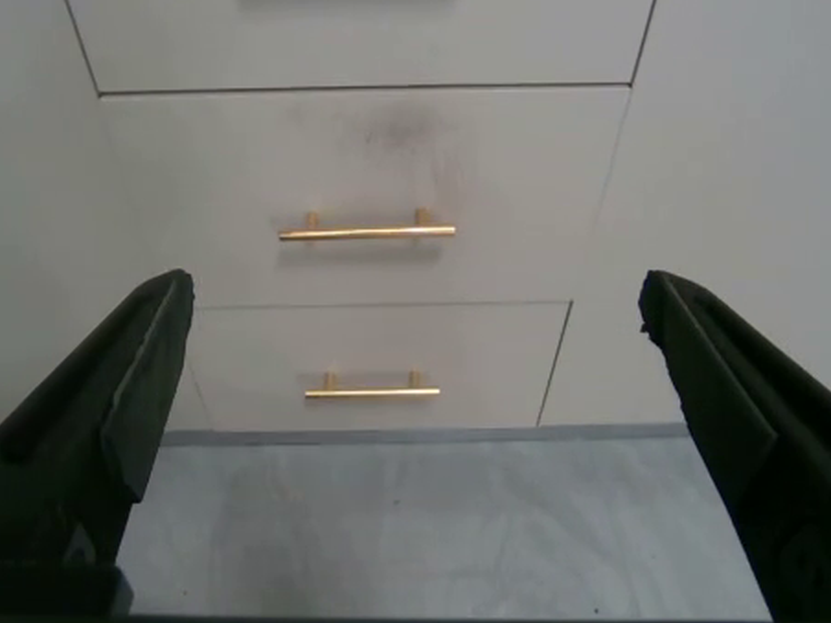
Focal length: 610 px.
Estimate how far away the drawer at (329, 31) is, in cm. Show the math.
Physical span: about 36.1 cm
Opposite edges: (79, 31), (644, 31)
Apparent span = 644 - 79 = 565 px
Depth = focal length * physical span / apparent span = 610 * 36.1 / 565 = 39.0 cm
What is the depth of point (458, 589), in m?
0.649
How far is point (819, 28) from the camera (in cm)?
38.9
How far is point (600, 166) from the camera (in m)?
0.456
